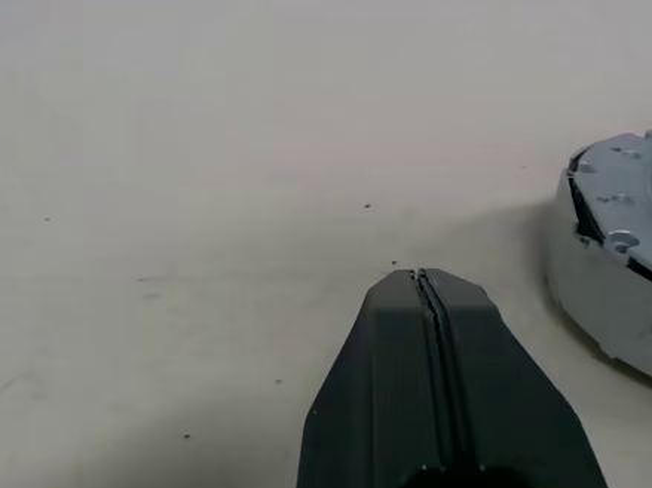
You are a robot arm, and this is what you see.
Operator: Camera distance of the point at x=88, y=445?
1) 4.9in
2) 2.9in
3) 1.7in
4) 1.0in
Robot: 1) 4.9in
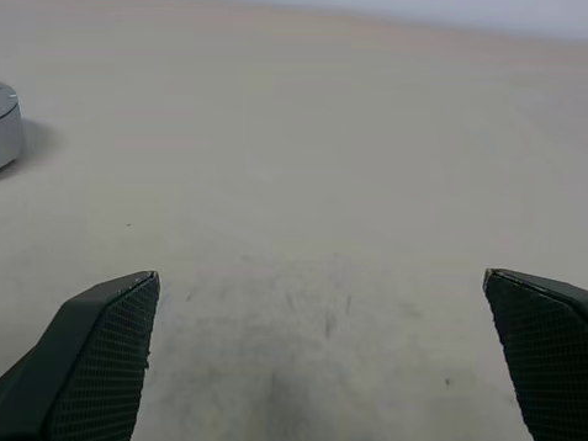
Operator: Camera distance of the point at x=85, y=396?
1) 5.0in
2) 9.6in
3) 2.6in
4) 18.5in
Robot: 3) 2.6in
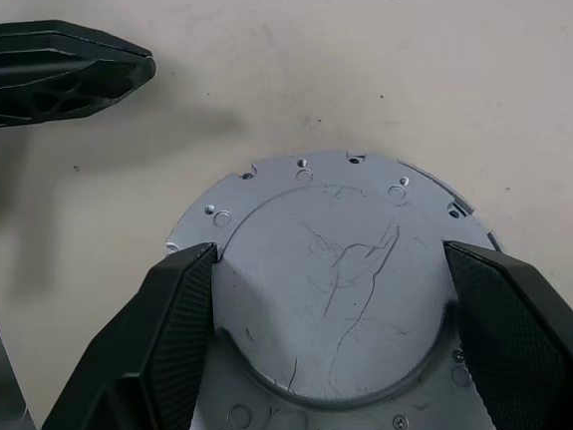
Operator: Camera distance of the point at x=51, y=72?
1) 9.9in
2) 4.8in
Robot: 2) 4.8in
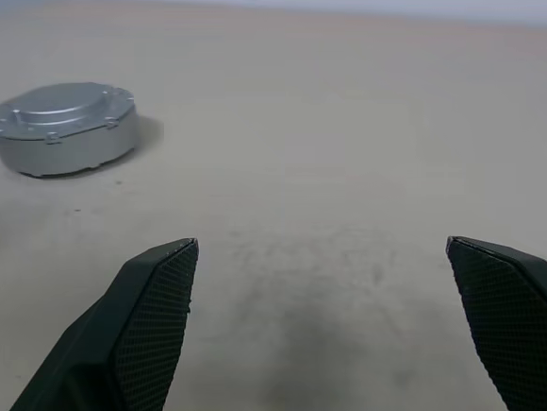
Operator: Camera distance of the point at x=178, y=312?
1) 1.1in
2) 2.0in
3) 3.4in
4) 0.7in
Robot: 3) 3.4in
